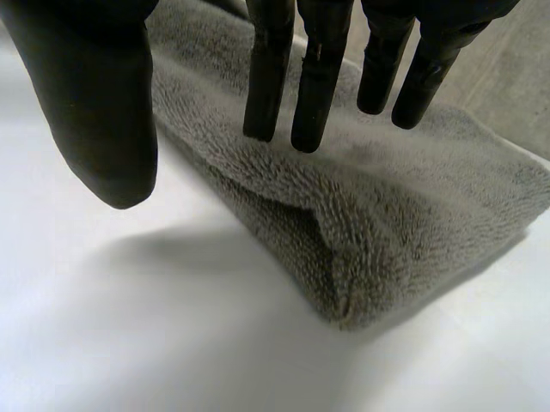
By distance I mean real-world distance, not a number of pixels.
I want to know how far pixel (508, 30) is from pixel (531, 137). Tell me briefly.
Roughly 183 mm in a straight line.
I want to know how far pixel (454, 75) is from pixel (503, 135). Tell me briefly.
Roughly 143 mm in a straight line.
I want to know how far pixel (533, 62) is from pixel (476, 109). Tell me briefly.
Roughly 103 mm in a straight line.
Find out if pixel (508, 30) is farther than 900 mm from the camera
no
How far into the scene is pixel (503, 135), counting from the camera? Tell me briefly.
I'd say 585 mm.
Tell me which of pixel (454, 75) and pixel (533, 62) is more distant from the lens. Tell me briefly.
It's pixel (454, 75).
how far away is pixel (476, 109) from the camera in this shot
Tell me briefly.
Approximately 611 mm.
